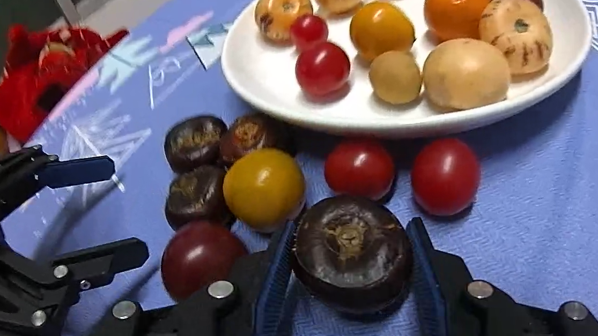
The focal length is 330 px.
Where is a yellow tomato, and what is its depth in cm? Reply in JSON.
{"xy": [264, 187], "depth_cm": 13.1}
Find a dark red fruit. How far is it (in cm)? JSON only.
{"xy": [201, 257], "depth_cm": 11.1}
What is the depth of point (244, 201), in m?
0.133
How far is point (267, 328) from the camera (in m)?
0.075
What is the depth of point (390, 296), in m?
0.101
